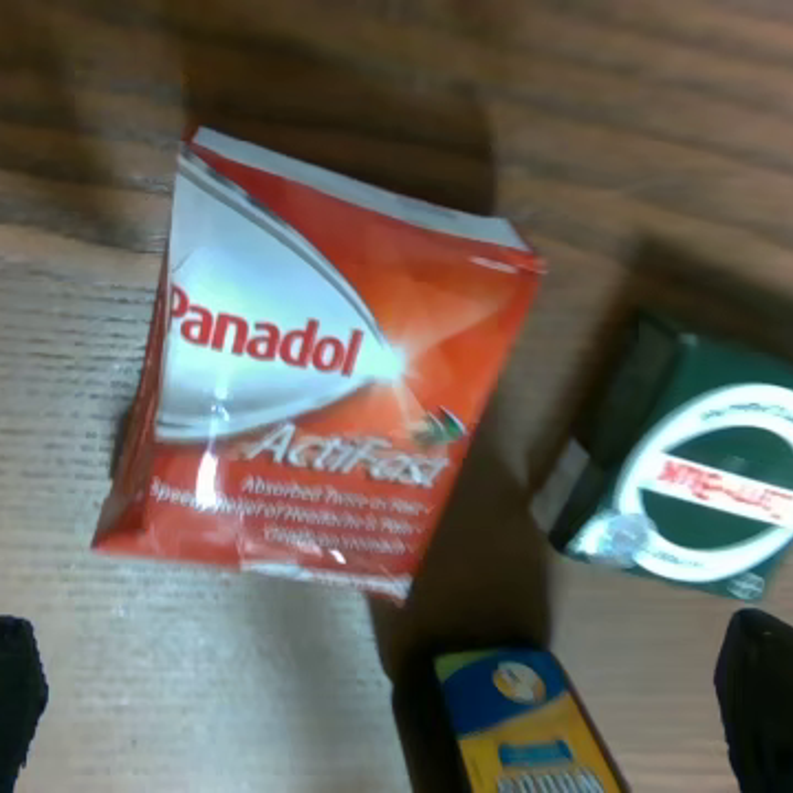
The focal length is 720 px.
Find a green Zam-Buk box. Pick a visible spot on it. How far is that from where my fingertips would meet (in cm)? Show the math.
Where the fingertips would meet: pixel (355, 651), depth: about 9.5 cm
Green Zam-Buk box: pixel (717, 443), depth: about 16.8 cm
Forward = object depth - fingertip depth = 16.8 - 9.5 = 7.3 cm
Right of the fingertips: about 8.4 cm
Down from the fingertips: about -2.3 cm
Straight-line distance = sqrt(forward^2 + right^2 + down^2) = sqrt(7.3^2 + 8.4^2 + (-2.3)^2) = 11.4 cm
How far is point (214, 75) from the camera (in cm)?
14.3
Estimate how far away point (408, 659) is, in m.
0.216
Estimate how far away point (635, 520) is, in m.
0.174
